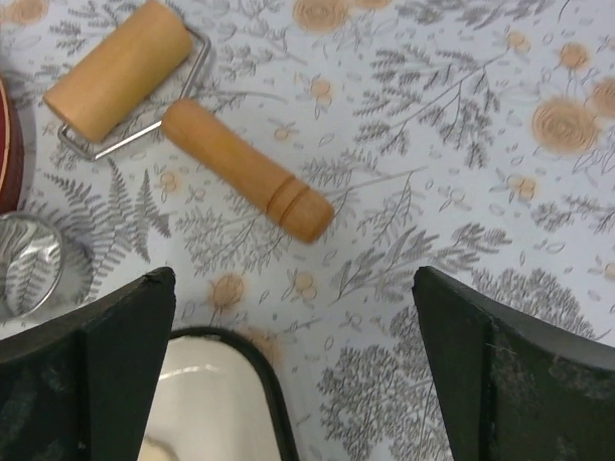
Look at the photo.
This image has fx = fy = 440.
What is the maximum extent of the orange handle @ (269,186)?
approximately 11.2 cm
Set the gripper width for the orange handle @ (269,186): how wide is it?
approximately 2.4 cm
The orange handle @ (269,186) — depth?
approximately 23.7 cm
